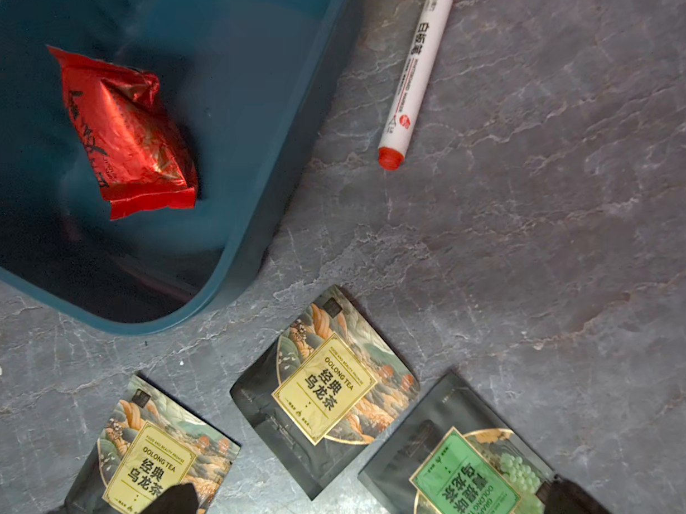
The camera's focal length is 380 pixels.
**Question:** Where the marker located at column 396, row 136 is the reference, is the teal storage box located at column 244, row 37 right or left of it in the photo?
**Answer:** left

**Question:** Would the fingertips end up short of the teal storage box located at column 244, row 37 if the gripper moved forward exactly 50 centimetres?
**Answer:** no

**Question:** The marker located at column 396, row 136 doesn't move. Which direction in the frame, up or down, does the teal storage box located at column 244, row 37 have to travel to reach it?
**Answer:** down

